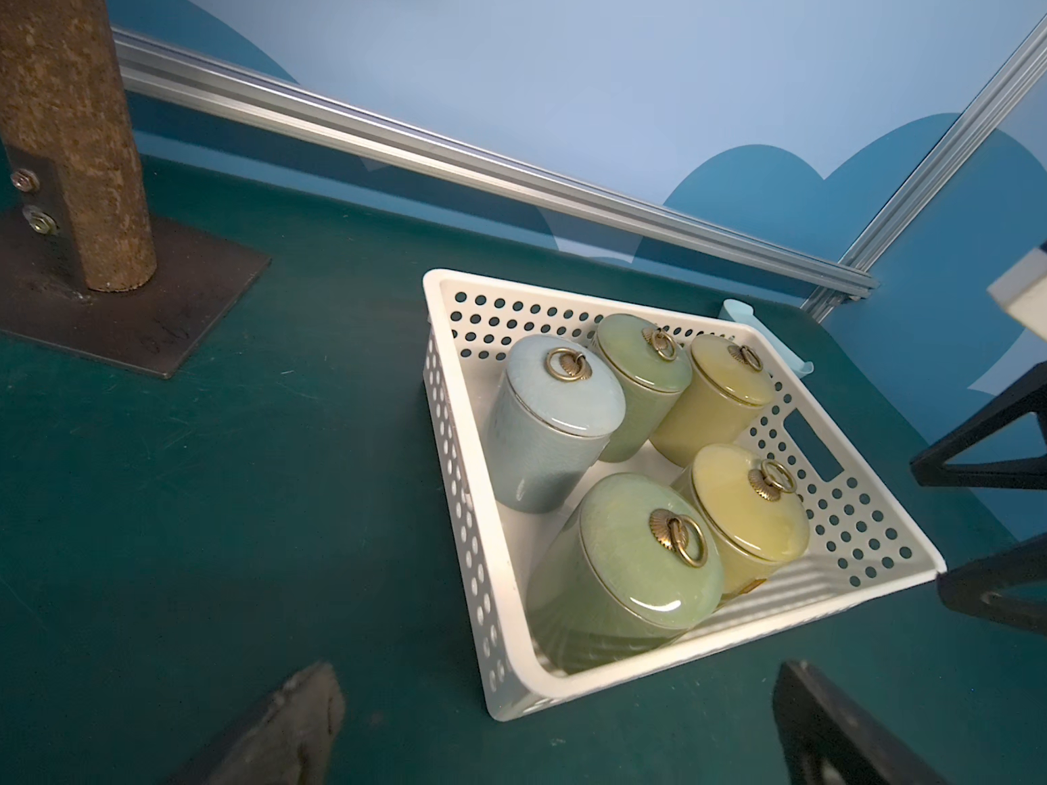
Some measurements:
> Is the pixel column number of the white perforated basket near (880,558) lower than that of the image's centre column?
no
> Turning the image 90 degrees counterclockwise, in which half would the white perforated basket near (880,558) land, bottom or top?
top
